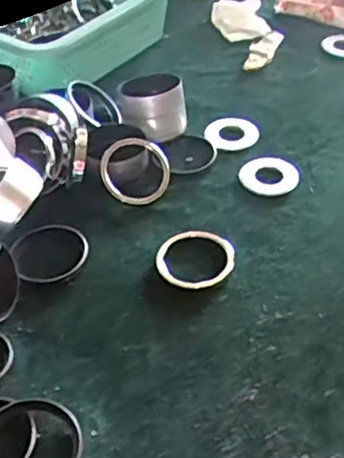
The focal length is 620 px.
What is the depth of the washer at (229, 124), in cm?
69.1
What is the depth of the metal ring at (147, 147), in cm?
60.8
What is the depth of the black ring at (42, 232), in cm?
54.8
